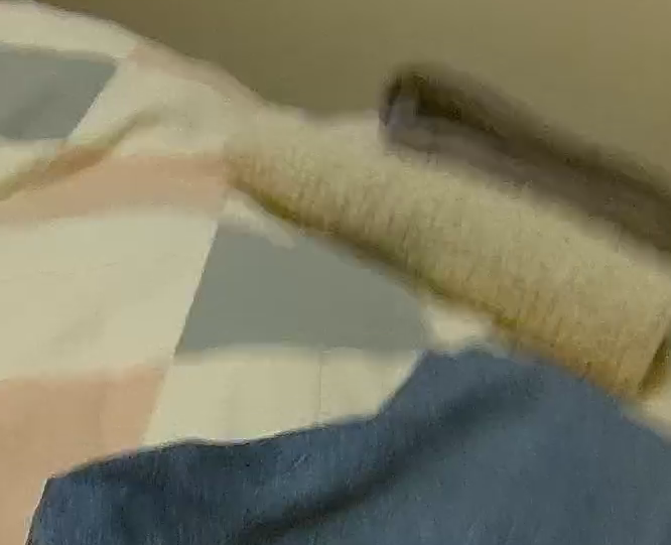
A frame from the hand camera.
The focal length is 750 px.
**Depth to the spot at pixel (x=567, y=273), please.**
41.5 cm

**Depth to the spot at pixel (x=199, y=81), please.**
62.3 cm

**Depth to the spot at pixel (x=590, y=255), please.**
41.5 cm

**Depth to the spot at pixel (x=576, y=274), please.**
41.4 cm

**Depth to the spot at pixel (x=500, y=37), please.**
139.5 cm

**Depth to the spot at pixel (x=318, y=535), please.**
16.5 cm

